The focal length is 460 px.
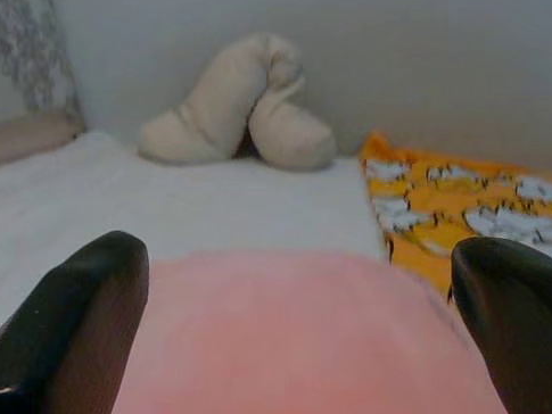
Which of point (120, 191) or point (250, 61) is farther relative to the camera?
point (250, 61)

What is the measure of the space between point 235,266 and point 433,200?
0.638 meters

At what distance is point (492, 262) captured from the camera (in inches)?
3.53

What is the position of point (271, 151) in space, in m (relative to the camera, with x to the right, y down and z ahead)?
(-0.011, -0.122, 1.050)

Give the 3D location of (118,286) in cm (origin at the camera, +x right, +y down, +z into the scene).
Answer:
(-2.8, 1.4, 8.3)

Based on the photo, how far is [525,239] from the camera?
2.352ft

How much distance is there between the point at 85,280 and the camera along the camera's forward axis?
0.247ft

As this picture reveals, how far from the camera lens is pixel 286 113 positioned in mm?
1045

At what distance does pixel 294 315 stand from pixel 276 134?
813mm

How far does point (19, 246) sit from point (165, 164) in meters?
0.450

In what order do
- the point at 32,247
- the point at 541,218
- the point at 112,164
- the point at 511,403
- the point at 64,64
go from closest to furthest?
the point at 511,403, the point at 32,247, the point at 541,218, the point at 112,164, the point at 64,64

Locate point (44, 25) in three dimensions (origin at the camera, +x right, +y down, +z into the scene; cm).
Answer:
(-60.0, -47.0, 119.8)

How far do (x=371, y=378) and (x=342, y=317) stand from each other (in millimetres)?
44

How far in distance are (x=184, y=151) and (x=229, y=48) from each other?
268mm

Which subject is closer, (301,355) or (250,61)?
(301,355)

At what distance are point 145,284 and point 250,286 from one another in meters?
0.183

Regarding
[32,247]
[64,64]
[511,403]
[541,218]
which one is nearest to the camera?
[511,403]

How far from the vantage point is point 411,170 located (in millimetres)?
1056

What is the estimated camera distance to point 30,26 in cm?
114.8

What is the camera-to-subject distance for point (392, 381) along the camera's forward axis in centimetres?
20.5

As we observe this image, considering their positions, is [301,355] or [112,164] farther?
[112,164]

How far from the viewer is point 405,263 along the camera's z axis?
2.047ft

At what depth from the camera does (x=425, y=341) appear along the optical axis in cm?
23.2
